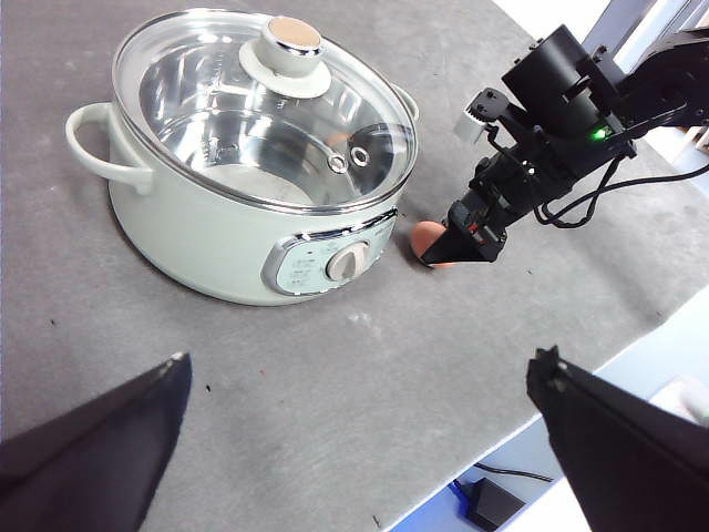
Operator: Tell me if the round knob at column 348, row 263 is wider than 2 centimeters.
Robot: Yes.
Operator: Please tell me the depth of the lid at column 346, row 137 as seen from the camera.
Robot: 48.8 centimeters.
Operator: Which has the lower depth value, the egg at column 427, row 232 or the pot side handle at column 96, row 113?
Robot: The pot side handle.
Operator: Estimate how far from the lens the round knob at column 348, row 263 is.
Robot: 38.9 centimeters.
